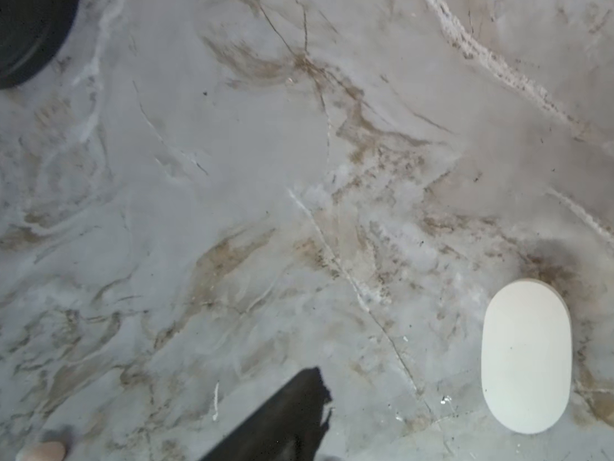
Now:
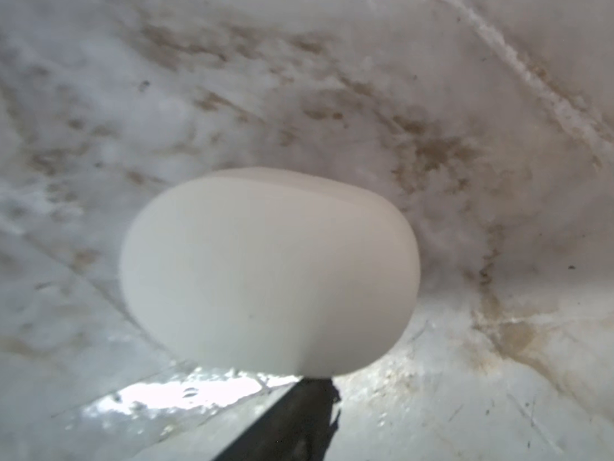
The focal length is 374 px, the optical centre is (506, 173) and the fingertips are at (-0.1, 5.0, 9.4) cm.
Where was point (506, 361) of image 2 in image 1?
[599, 422]
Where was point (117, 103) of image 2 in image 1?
[410, 251]
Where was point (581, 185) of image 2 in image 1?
out of view
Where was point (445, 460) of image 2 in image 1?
out of view
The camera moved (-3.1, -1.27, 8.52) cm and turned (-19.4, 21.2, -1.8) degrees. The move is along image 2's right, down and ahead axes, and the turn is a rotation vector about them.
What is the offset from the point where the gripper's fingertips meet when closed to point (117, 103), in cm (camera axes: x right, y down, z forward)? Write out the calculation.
Match in image 1: (410, 251)
Lens distortion: small
Without the rotation = (410, 251) rotated by (19.4, -21.2, 1.8) degrees = (239, 118)
Parallax in x = 239 - 117 = 122 px
Pixels from centre = 239 - 506 = -267 px
Depth = (focal length · move right - pixels from centre · move ahead) / parallax = (374 · (-3.1) - (-267) · 8.52) / 122 = (-1159.4 - (-2274.84)) / 122 = 1115.44 / 122 = 9.1 cm
Right of the camera = (x - centre x) · depth / focal length = (117 - 506) · 9.1 / 374 = -9.5 cm
Down from the camera = (y - centre y) · depth / focal length = (103 - 173) · 9.1 / 374 = -1.7 cm
From the fingertips = (right, down, depth) - fingertips = (-9.5, -1.7, 9.1) - (-0.1, 5.0, 9.4) = (-9.4, -6.7, -0.3) cm
Between the fingers? no
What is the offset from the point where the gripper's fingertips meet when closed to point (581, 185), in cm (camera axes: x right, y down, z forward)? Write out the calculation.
Match in image 1: out of view, so can't triangulate
Depth ≈ 11.7 cm
Right of the camera = (x - centre x) · depth / focal length = (581 - 506) · 11.7 / 374 = 2.3 cm
Down from the camera = (y - centre y) · depth / focal length = (185 - 173) · 11.7 / 374 = 0.4 cm
From the fingertips = (right, down, depth) - fingertips = (2.3, 0.4, 11.7) - (-0.1, 5.0, 9.4) = (2.4, -4.6, 2.3) cm
Between the fingers? no
